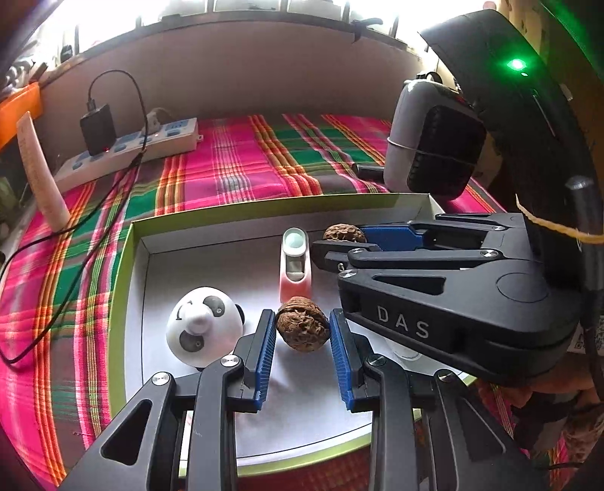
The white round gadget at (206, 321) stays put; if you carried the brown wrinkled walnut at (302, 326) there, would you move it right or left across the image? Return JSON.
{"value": "left"}

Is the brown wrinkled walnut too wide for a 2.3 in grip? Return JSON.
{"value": false}

